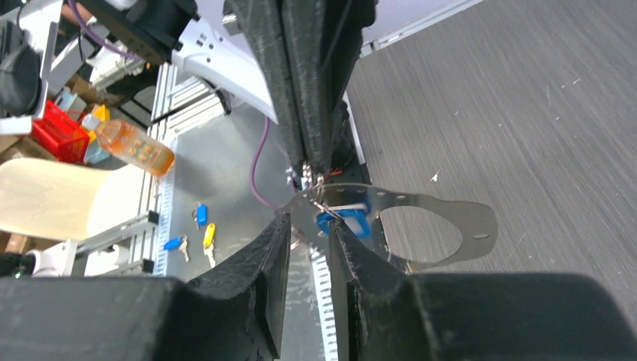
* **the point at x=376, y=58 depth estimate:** 66.5 cm
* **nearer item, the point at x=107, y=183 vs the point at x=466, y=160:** The point at x=466, y=160
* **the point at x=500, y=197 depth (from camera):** 45.5 cm
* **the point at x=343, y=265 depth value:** 9.0 cm
